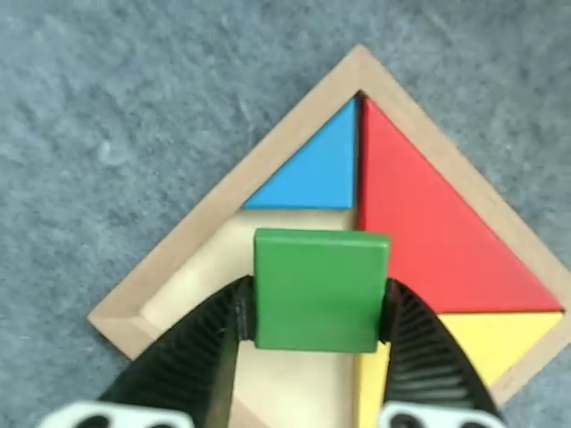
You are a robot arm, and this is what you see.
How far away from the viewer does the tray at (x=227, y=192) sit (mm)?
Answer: 124 mm, roughly.
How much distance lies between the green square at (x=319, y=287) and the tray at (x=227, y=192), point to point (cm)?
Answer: Somewhere around 4.1 cm.
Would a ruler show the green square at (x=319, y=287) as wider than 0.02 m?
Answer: yes
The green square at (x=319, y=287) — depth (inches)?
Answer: The green square at (x=319, y=287) sits about 4.3 in away.
